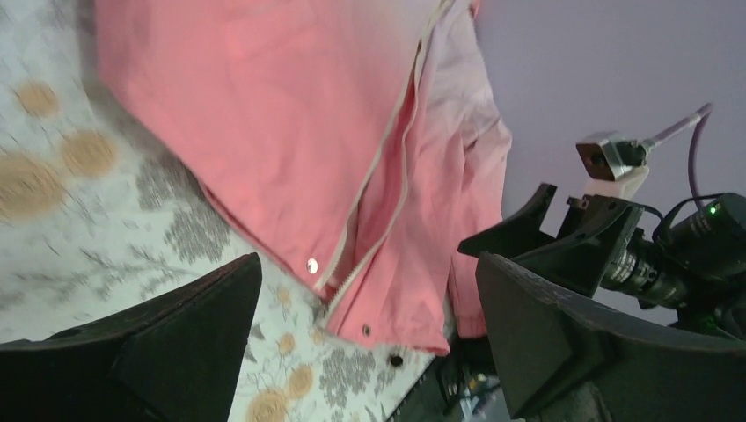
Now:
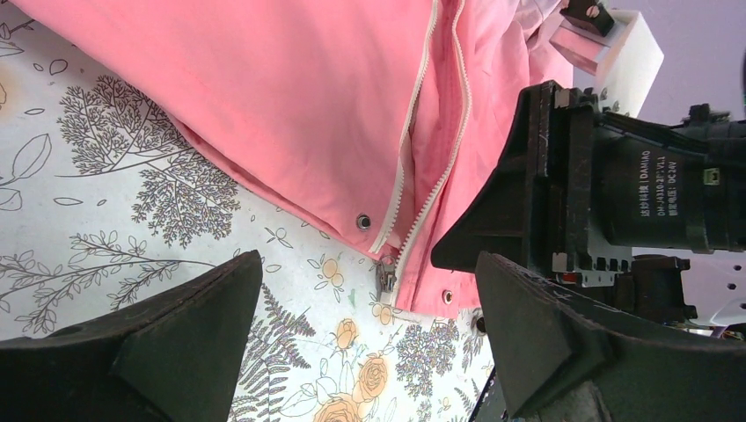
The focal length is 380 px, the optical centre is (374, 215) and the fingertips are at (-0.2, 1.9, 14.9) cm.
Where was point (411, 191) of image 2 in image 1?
[351, 249]
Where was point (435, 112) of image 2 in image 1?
[380, 196]
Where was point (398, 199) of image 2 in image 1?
[340, 253]
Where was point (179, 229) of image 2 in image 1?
[189, 252]
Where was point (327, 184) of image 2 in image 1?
[291, 236]
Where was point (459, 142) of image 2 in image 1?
[394, 220]
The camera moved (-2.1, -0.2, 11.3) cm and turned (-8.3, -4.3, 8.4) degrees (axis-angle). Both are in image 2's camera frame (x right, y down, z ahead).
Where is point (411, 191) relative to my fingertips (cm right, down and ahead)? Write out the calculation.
Match in image 1: (351, 249)
Lens distortion: small
With the camera's turn undone = (351, 249) rotated by (8.3, 4.3, -8.4) degrees = (381, 195)
Disparity in x = 381 − 411 = -30 px
Pixels from centre = 381 − 374 = 7 px
Depth = (focal length × move right − pixels from centre × move ahead) / disparity = (380 × (-2.1) − 7 × 11.3) / (-30) = (-798 − 79.1) / (-30) = -877.1 / (-30) = 29.2 cm
Right of the camera = (x − centre x) × depth / focal length = (411 − 374) × 29.2 / 380 = 2.8 cm
Down from the camera = (y − centre y) × depth / focal length = (191 − 215) × 29.2 / 380 = -1.8 cm
From the fingertips = (right, down, depth) − fingertips = (2.8, -1.8, 29.2) − (-0.2, 1.9, 14.9) = (3.0, -3.7, 14.3) cm
Would the fingertips close on that exact spot? no
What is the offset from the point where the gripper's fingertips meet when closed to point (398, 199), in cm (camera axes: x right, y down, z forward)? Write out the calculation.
Match in image 1: (340, 253)
Lens distortion: small
With the camera's turn undone = (340, 253) rotated by (8.3, 4.3, -8.4) degrees = (370, 200)
Disparity in x = 370 − 398 = -28 px
Pixels from centre = 370 − 374 = -4 px
Depth = (focal length × move right − pixels from centre × move ahead) / disparity = (380 × (-2.1) − (-4) × 11.3) / (-28) = (-798 − (-45.2)) / (-28) = -752.8 / (-28) = 26.9 cm
Right of the camera = (x − centre x) × depth / focal length = (398 − 374) × 26.9 / 380 = 1.7 cm
Down from the camera = (y − centre y) × depth / focal length = (199 − 215) × 26.9 / 380 = -1.1 cm
From the fingertips = (right, down, depth) − fingertips = (1.7, -1.1, 26.9) − (-0.2, 1.9, 14.9) = (1.9, -3.0, 12.0) cm
Would the fingertips close on that exact spot? no
